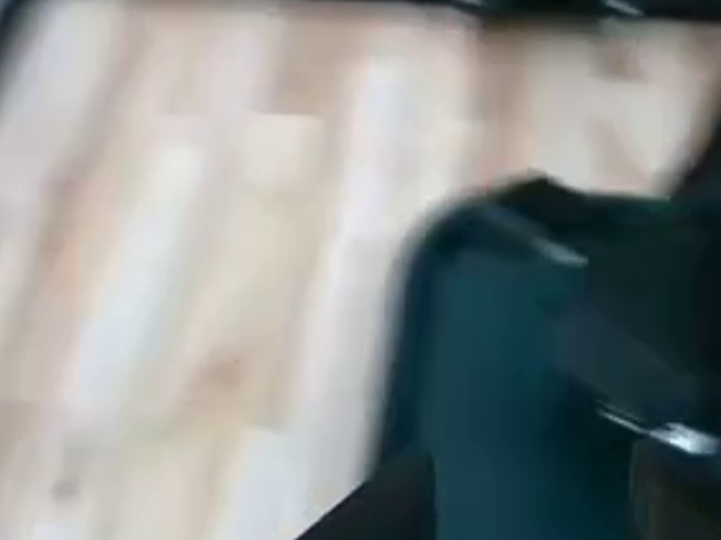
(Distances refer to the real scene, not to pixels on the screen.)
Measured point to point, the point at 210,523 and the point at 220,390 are 73 mm apart.
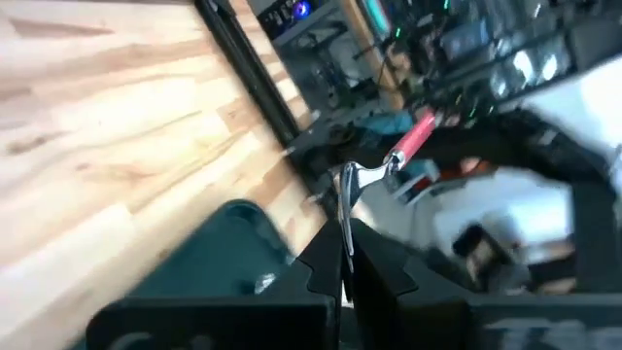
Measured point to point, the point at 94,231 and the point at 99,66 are 197 mm apart.
